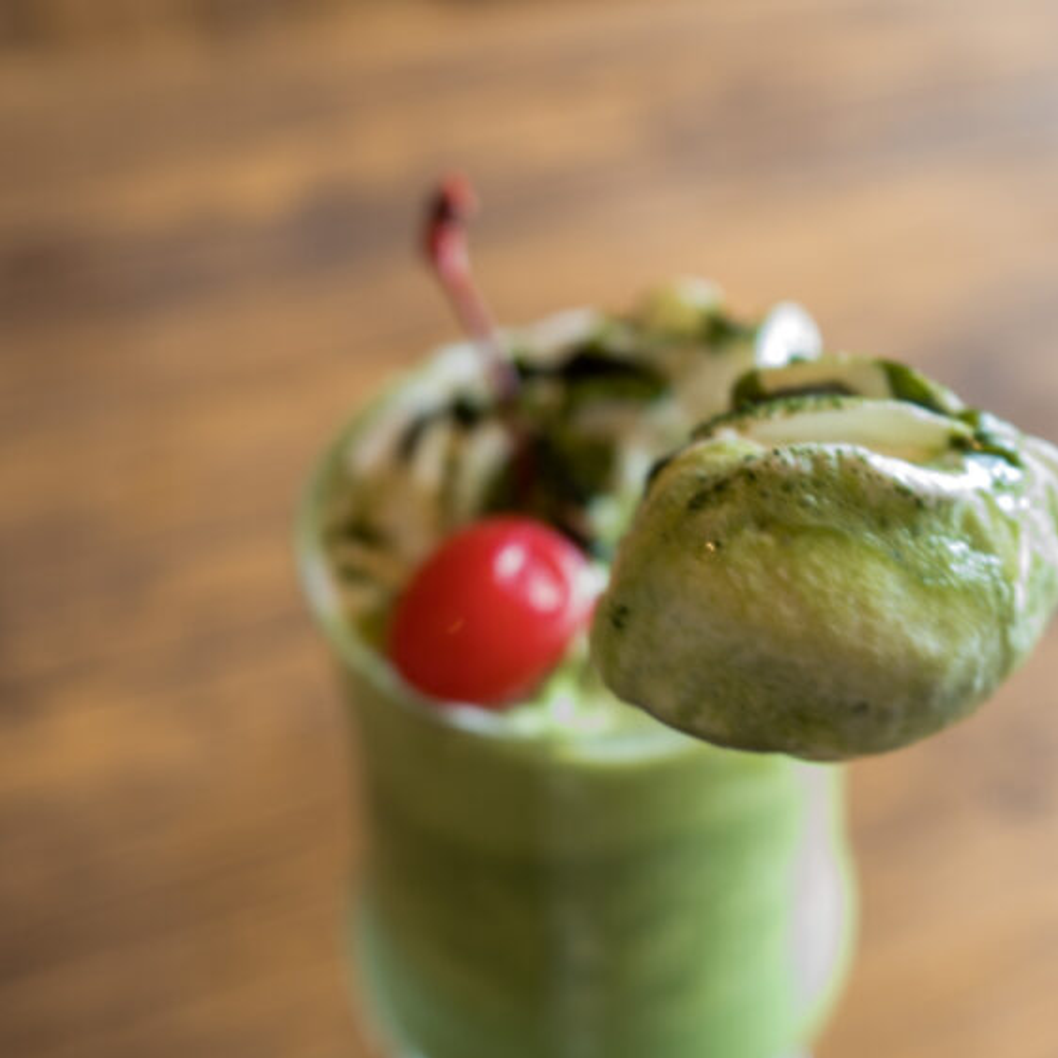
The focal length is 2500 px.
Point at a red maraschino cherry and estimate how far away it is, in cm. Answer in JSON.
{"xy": [492, 613], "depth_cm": 25.0}
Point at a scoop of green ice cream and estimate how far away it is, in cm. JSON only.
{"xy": [840, 564], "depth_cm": 20.6}
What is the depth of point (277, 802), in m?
0.34
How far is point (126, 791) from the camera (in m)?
0.34
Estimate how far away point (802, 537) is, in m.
0.21
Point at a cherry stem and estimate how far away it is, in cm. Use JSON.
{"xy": [461, 275], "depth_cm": 27.0}
